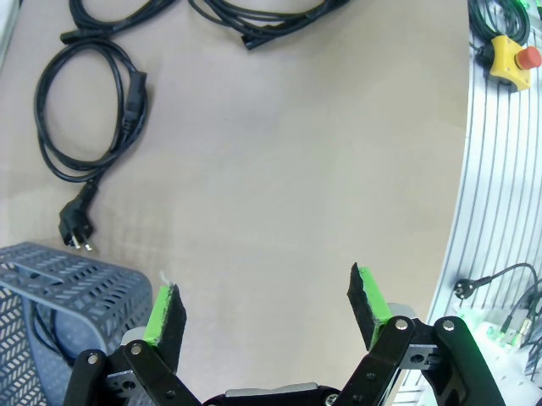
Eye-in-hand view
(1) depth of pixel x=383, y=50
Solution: About 10.8 inches.
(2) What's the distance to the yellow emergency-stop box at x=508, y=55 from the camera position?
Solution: About 13.8 inches.
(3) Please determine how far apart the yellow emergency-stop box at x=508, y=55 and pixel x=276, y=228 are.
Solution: About 18.7 inches.
